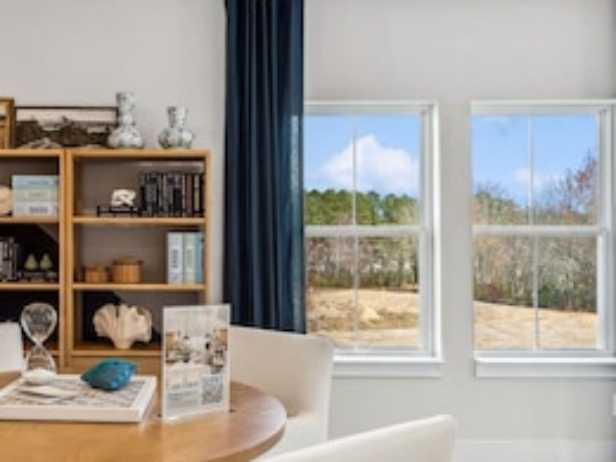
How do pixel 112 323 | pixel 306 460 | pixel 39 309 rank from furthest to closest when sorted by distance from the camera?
pixel 112 323
pixel 39 309
pixel 306 460

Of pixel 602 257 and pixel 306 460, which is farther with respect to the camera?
pixel 602 257

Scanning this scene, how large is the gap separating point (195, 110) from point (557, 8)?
2048 millimetres

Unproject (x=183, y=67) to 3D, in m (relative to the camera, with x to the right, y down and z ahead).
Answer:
(-0.71, -0.88, 3.57)

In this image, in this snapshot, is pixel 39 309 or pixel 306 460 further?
pixel 39 309

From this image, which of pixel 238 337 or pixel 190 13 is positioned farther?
pixel 190 13

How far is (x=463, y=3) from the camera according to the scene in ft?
12.7

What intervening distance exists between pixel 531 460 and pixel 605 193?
1.56 metres

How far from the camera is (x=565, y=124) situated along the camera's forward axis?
4.06m

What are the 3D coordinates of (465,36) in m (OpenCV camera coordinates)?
(0.81, -1.04, 3.88)

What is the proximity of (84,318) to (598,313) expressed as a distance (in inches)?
114

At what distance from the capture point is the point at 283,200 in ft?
11.5

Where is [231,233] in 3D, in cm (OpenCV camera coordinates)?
(-44, 2, 345)

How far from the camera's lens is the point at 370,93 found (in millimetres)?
3787

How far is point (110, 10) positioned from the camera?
3.52m

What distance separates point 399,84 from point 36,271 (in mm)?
2220

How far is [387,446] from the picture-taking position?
97 centimetres

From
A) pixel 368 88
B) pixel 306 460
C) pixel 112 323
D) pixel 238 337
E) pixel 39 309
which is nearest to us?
pixel 306 460

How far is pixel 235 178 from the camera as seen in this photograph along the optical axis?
3473mm

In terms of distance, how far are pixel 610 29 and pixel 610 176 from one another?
31.1 inches

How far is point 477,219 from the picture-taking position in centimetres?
394

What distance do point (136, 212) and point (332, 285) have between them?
48.8 inches

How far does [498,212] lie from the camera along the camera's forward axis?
3.97 meters
